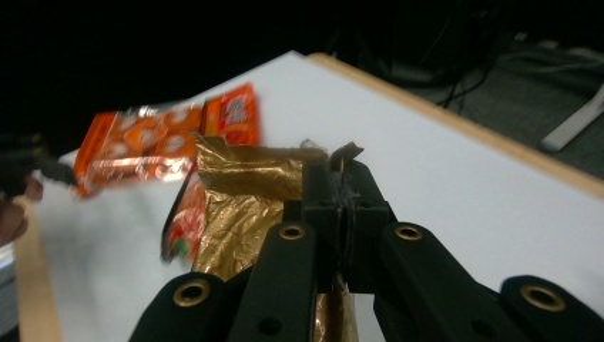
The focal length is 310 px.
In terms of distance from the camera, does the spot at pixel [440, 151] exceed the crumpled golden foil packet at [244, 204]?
yes
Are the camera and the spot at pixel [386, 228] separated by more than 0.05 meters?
yes
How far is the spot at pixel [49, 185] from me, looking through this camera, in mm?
427 millimeters from the camera.
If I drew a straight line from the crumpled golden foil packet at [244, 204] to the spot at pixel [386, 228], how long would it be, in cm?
Best guess: 10.0 centimeters.
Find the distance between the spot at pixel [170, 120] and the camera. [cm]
47.5 centimeters from the camera.
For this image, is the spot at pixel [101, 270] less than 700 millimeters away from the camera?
yes
